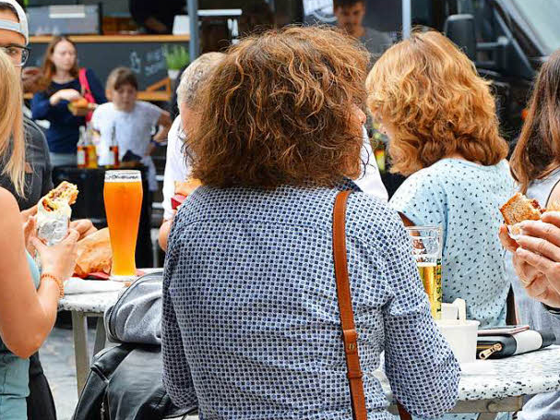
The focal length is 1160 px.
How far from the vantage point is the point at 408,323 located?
6.81 feet

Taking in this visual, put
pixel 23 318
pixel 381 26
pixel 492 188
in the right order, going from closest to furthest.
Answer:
pixel 23 318, pixel 492 188, pixel 381 26

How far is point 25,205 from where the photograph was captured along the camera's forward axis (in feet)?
11.1

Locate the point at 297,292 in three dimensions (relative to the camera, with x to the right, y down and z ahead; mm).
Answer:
(31, 144, 2044)

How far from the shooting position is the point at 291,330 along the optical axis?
2.05m

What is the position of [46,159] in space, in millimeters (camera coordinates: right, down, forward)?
(-726, -158, 3615)

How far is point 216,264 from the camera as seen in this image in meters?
2.12

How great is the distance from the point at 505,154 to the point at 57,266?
1.32 metres

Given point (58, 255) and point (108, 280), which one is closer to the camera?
point (58, 255)

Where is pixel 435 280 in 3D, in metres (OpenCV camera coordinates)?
(0.34, 0.15, 2.55)

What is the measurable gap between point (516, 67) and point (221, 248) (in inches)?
269

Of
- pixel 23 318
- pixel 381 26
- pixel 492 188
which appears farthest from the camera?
pixel 381 26

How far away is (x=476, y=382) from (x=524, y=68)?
655cm

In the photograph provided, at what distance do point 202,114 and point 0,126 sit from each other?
80 centimetres

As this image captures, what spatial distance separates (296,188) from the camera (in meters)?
2.12

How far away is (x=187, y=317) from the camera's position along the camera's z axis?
2.17 metres

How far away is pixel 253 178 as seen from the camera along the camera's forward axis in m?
2.13

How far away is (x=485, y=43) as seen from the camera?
8752 mm

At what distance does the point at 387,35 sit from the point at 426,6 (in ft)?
1.25

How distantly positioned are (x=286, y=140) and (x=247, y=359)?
40 cm

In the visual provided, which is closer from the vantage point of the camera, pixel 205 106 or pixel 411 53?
pixel 205 106

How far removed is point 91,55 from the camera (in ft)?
37.1

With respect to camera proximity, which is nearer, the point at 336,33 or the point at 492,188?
the point at 336,33
